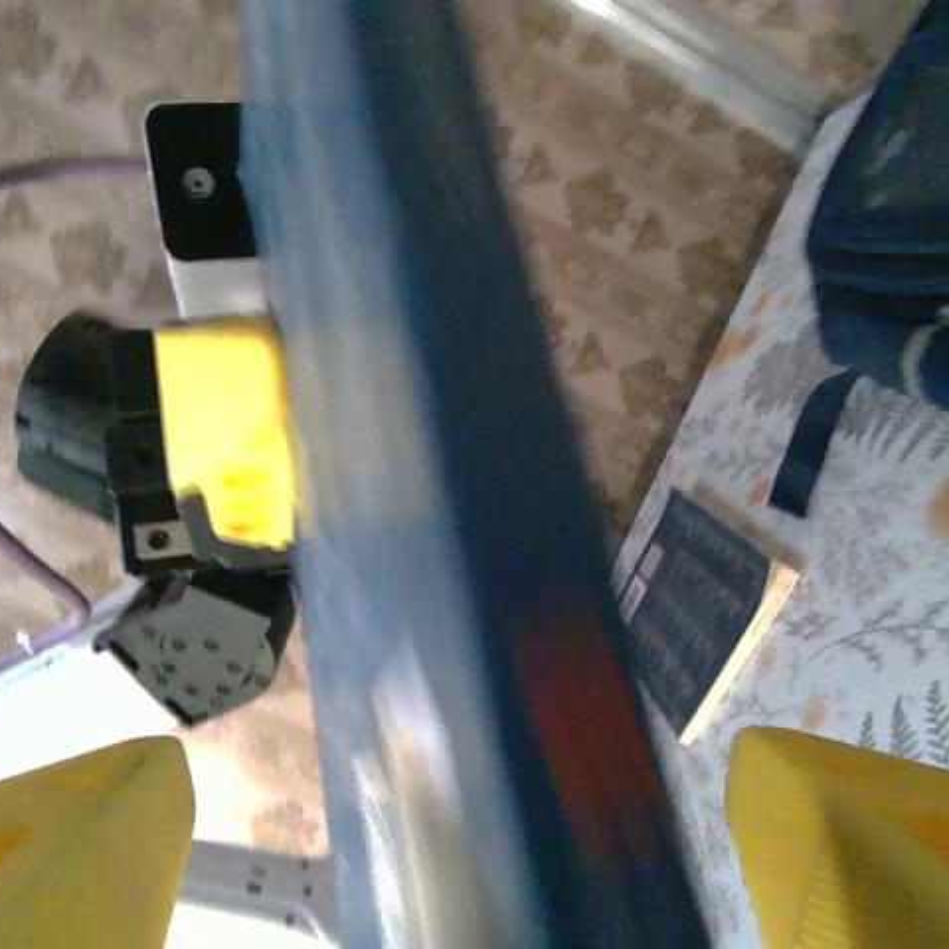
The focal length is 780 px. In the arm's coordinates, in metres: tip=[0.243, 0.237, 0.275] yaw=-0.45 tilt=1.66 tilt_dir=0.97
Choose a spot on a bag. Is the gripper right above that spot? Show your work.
Bag: at (944, 228)
Spot straight below the gripper: right of the picture
Gap right in the picture ≈ 0.175 m (measured parallel to the ground, though from here the point appears left of the landing spot)
Gap up in the picture ≈ 0.289 m
Picture right, in the arm's axes = (cos(yaw), sin(yaw)) = (cos(-0.45), sin(-0.45)) = (0.900, -0.435)
Picture up, in the arm's axes = (-sin(yaw), cos(yaw)) = (0.435, 0.900)
Move = gap right * picture right + gap up * picture up = 0.175 * (0.900, -0.435) + 0.289 * (0.435, 0.900) = (0.283, 0.184) m
Target = tip + move = (0.243, 0.237) + (0.283, 0.184) = (0.526, 0.421) m
Length of the move = sqrt(0.283^2 + 0.184^2) = 0.338 m
Lined up (within 0.02 m)? 0.338 >= 0.02, so no
